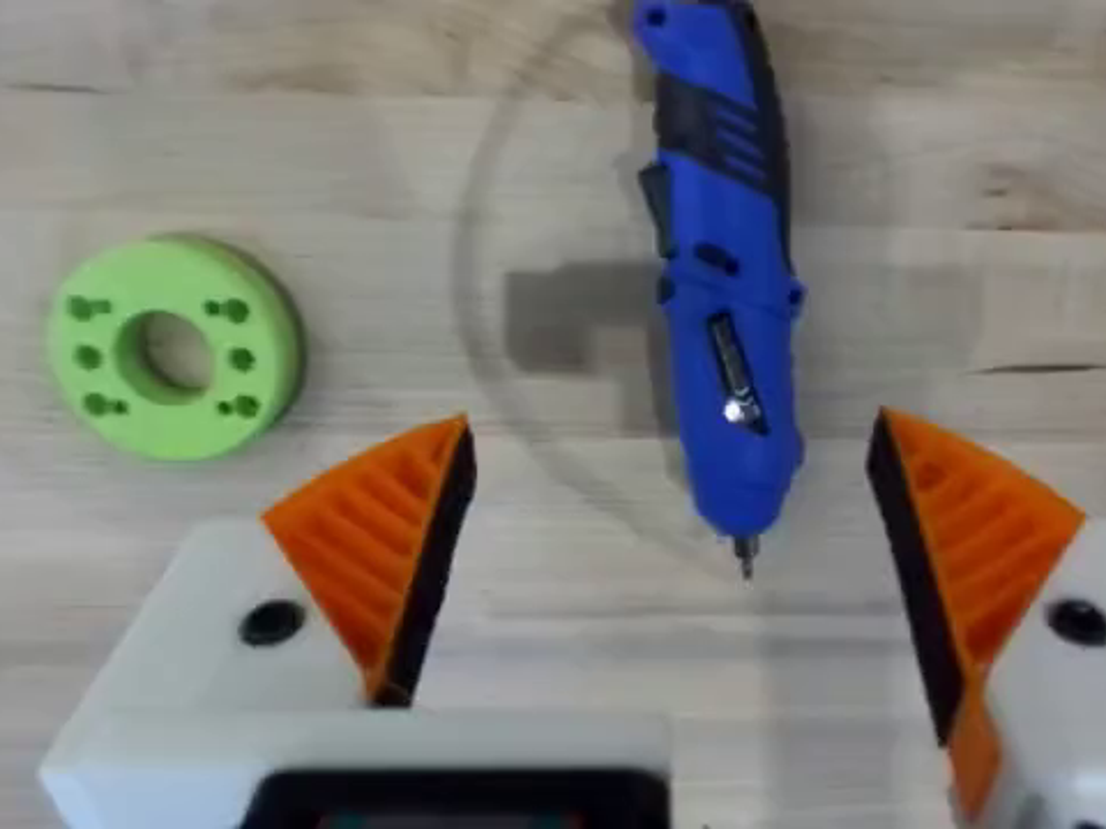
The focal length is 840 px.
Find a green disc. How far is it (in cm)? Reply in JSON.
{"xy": [185, 277], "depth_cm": 31.7}
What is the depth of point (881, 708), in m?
0.417
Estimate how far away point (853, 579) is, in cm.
39.2
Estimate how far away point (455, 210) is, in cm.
33.4
